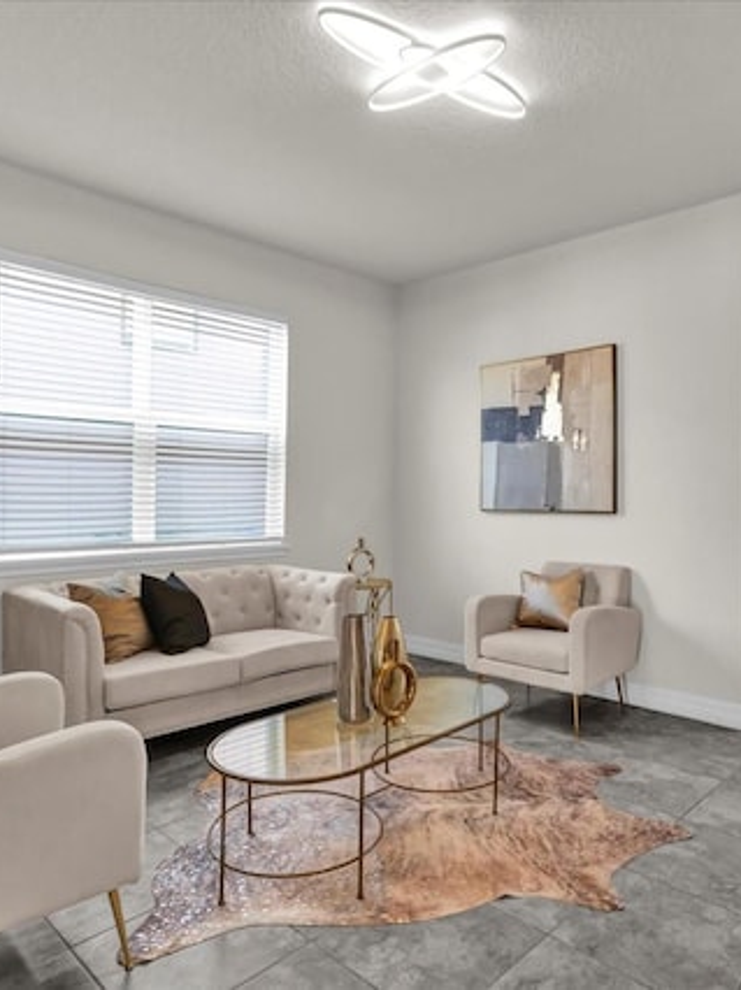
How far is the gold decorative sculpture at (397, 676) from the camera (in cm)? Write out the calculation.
Endpoints: (397, 618), (391, 724)
Physical size: about 38.3 cm
Size in pixels = sqrt((397 - 391)^2 + (724 - 618)^2) = 106 px
Focal length: about 720 px
Depth = focal length * physical size / size in pixels = 720 * 38.3 / 106 = 260.2 cm
